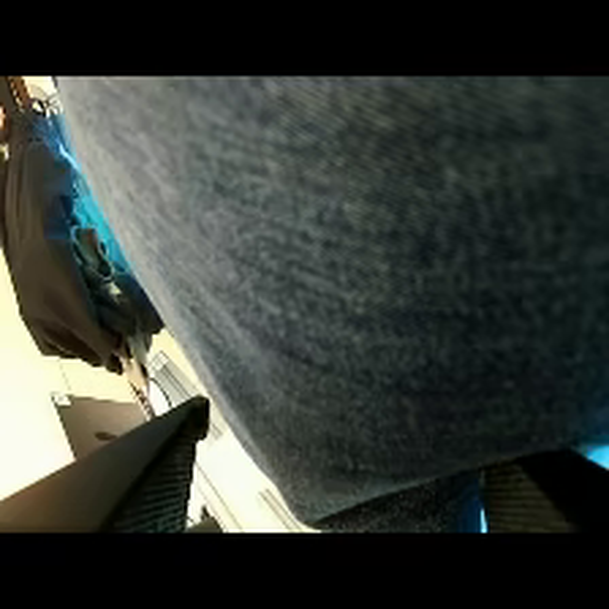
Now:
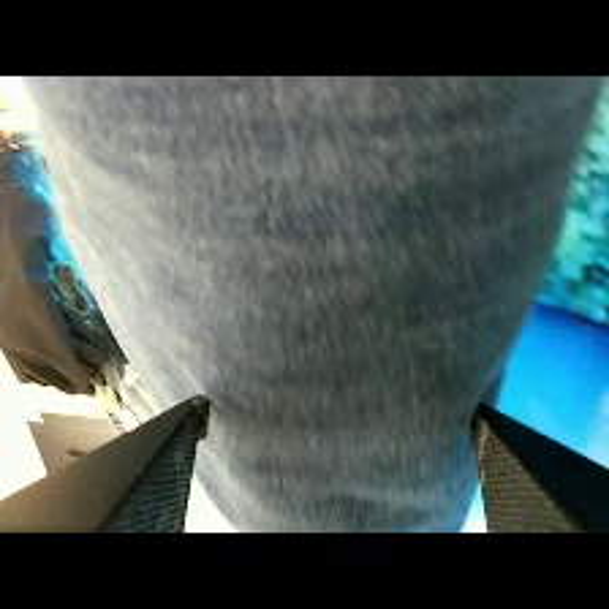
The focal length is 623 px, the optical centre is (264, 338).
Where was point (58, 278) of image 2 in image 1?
[80, 242]
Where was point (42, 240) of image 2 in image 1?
[63, 202]
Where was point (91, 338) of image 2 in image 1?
[115, 306]
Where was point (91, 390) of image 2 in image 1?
[116, 364]
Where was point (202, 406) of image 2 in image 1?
on the gripper
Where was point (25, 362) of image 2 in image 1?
[46, 331]
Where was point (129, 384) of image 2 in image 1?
[154, 355]
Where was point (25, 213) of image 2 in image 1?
[45, 168]
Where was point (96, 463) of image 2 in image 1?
on the gripper
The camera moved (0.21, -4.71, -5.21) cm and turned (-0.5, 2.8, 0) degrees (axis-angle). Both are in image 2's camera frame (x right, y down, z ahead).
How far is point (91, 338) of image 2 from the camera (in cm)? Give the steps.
Same point in image 1: (115, 306)
Lens distortion: small
With the camera's turn undone = (115, 306) rotated by (0.5, -2.8, 0) degrees = (82, 300)
Shift in y = 300 - 338 = -38 px
Pixels from centre = 300 - 338 = -38 px
Depth = (focal length * move down - pixels from centre * move ahead) / shift = (623 * (-4.71) - (-38) * (-5.21)) / (-38) = (-2934.33 - 197.98) / (-38) = -3132.31 / (-38) = 82.4 cm
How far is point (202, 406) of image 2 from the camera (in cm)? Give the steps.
Same point in image 1: it moves with the camera, so can't triangulate
Estimated depth: about 16.4 cm
